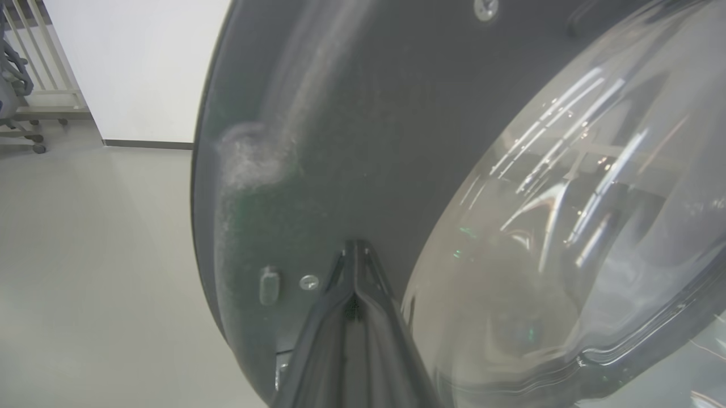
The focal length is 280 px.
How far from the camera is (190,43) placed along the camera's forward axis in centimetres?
87.5

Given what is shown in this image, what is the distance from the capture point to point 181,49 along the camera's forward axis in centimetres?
88.6

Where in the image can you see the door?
(351, 142)
